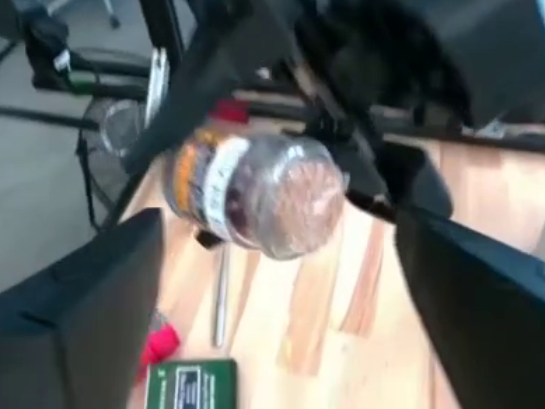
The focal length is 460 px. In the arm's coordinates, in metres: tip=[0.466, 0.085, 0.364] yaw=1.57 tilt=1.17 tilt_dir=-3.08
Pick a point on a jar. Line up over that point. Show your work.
Jar: pixel (257, 191)
Where the gripper would land: below the image
Error right in the image ≈ -0.010 m
Error up in the image ≈ 0.026 m
Image right, in the arm's axes = (cos(yaw), sin(yaw)) = (cos(1.57), sin(1.57)) = (0.001, 1.000)
Image up, in the arm's axes = (-sin(yaw), cos(yaw)) = (-1.000, 0.001)
Move = error right × image right + error up × image up = -0.010 × (0.001, 1.000) + 0.026 × (-1.000, 0.001) = (-0.026, -0.010) m
Target = tip + move = (0.466, 0.085) + (-0.026, -0.010) = (0.440, 0.075) m
Distance to move = √((-0.026)² + (-0.010)²) = 0.028 m
Lined up before the move (within 0.02 m)? 0.028 ≥ 0.02, so no
